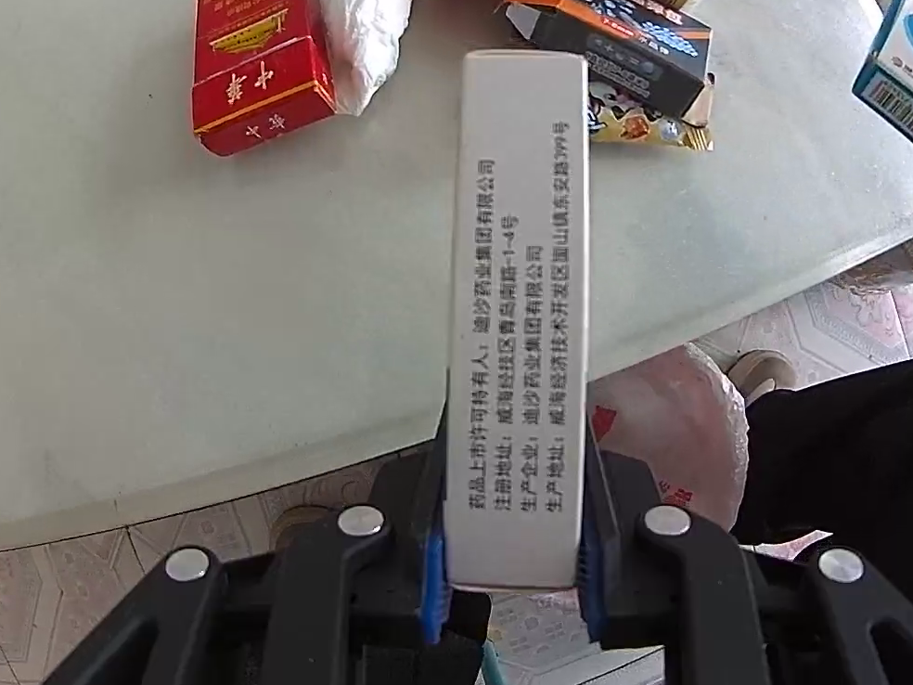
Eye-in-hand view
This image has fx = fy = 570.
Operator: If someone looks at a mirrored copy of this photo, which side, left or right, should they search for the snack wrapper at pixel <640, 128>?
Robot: left
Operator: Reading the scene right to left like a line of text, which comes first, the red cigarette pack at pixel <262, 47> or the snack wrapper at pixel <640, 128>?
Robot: the snack wrapper
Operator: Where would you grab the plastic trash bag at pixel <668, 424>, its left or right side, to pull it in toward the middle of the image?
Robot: left
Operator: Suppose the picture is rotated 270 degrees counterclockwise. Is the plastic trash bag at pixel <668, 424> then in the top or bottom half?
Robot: bottom
